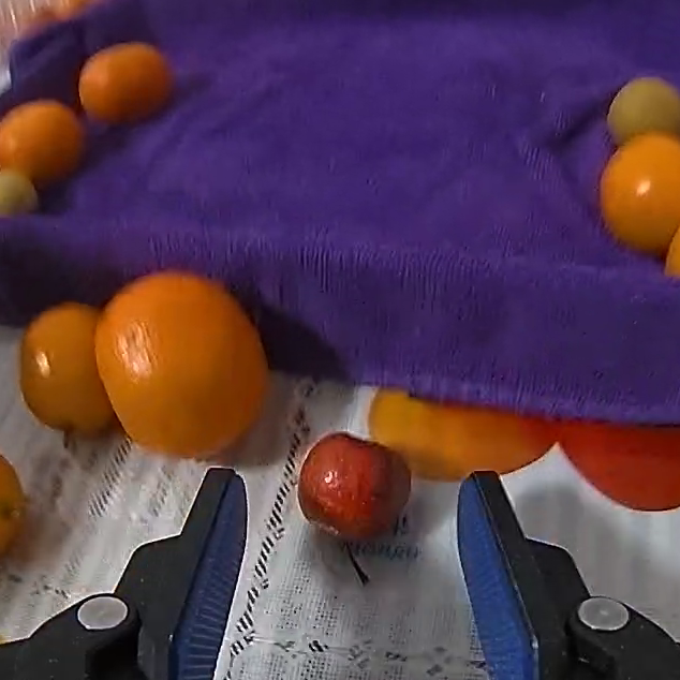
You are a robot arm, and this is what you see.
the small red fruit at (353, 482) - width:
1 in
the purple cloth at (389, 192) depth value:
8 in
the small red fruit at (353, 482) z distance from camera:
5 in
range the small red fruit at (353, 482) to the purple cloth at (389, 192):
4 in
